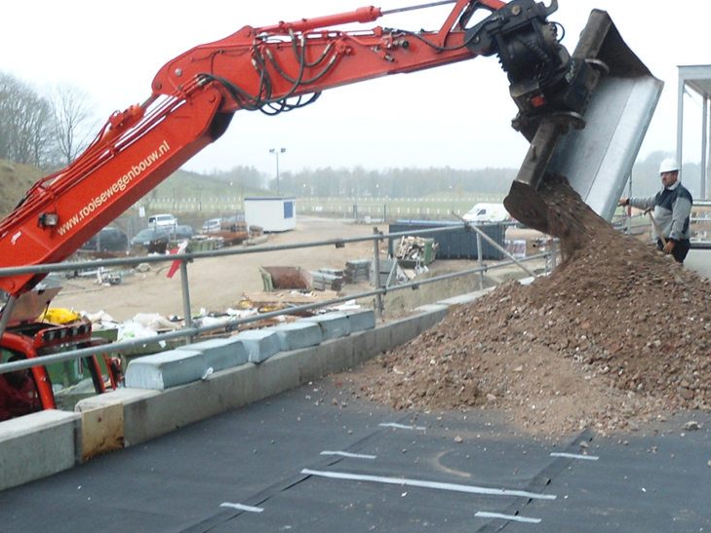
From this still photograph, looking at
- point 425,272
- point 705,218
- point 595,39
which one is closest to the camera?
point 595,39

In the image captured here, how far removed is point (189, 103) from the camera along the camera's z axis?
654cm

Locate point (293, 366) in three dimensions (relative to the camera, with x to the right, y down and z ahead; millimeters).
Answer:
(-457, 773, 6467)

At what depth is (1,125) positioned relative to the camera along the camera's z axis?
64.5 m

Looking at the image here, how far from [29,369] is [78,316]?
1238 mm

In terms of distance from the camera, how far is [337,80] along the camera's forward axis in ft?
21.2

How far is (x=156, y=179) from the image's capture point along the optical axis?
678 cm

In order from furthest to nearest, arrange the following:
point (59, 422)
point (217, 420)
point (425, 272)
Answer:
1. point (425, 272)
2. point (217, 420)
3. point (59, 422)

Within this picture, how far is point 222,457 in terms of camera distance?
4856mm

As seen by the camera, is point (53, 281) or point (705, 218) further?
point (705, 218)

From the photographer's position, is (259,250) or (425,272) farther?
(425,272)

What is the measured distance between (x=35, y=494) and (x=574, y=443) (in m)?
2.93

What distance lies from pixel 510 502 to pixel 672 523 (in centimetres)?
77

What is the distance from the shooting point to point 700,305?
21.5 ft

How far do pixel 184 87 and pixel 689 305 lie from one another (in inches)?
175

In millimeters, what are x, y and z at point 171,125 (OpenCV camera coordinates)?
(-1390, -1094, 6542)

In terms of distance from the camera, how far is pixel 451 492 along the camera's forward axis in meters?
4.13

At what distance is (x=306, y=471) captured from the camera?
4.55m

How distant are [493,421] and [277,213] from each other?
41.6 meters

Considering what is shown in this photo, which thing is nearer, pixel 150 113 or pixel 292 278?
pixel 150 113

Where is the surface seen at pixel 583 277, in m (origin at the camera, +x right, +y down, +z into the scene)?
(1.98, 0.09, 6.88)

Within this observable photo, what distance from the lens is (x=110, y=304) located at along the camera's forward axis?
25719mm

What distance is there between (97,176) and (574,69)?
378cm
